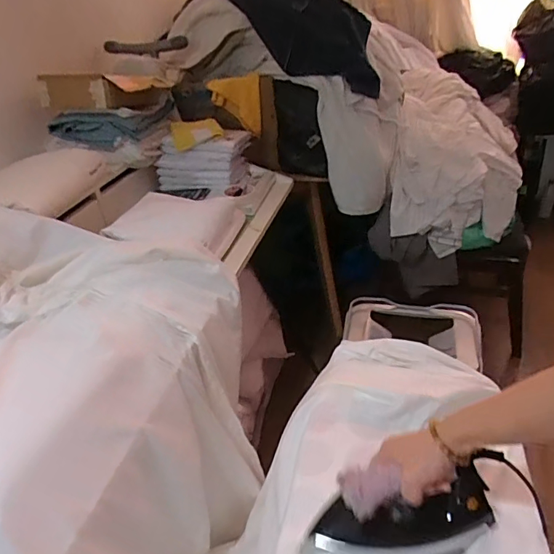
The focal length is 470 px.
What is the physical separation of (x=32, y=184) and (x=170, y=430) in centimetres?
68.8

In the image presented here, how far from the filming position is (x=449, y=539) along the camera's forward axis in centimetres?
54.8

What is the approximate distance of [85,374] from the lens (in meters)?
0.67

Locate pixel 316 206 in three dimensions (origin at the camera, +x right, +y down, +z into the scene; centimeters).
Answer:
(13.4, -23.7, 158.8)

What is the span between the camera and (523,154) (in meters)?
2.31

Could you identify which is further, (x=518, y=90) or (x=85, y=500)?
(x=518, y=90)

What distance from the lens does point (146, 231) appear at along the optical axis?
3.378 feet

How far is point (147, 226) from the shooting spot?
40.91 inches

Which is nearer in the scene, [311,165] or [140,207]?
[140,207]

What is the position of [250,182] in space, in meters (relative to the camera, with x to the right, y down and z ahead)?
(-0.074, -0.261, 1.303)

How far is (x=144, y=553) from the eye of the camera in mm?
673

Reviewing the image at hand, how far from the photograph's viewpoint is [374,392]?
753 millimetres

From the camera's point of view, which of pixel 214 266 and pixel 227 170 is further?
pixel 227 170

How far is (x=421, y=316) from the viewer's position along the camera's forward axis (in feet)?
3.16

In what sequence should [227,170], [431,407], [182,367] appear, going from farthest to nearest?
[227,170], [182,367], [431,407]

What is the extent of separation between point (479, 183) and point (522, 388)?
1192 millimetres

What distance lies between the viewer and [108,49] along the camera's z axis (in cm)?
142.3

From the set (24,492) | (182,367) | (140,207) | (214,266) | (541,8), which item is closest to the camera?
(24,492)

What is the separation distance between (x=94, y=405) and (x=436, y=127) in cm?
138.4

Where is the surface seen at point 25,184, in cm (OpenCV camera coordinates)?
(-57.2, -21.1, 107.3)

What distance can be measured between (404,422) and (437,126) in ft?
3.88

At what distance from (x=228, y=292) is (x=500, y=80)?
1.92 meters

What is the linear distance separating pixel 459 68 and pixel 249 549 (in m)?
2.40
